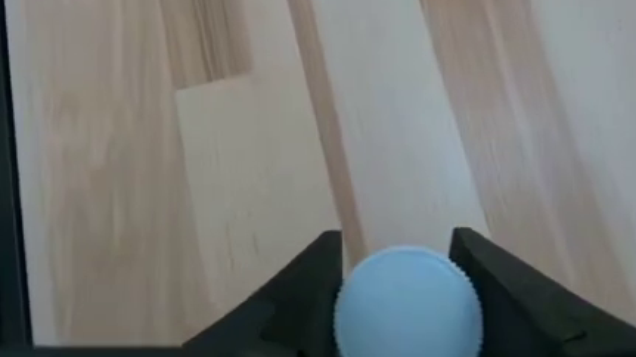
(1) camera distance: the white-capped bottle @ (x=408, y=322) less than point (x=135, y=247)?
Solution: yes
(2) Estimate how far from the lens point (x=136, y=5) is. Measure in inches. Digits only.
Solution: 6.8
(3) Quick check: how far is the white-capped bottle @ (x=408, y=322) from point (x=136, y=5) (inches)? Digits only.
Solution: 5.9
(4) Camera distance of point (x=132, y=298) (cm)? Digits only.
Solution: 14.9
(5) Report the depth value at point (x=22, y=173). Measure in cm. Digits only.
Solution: 16.0
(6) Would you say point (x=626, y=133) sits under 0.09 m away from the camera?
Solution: no
